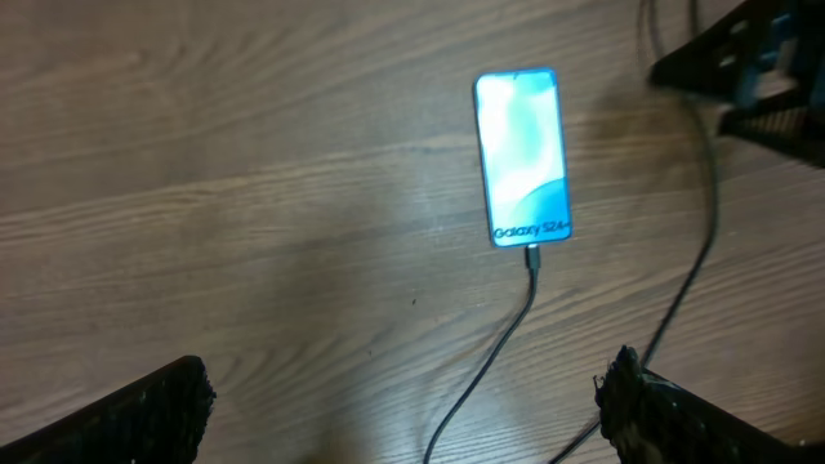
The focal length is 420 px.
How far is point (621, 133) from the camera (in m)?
0.397
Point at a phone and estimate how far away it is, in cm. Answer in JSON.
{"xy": [517, 94], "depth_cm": 38.1}
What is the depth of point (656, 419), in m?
0.079
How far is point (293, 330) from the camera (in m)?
0.384
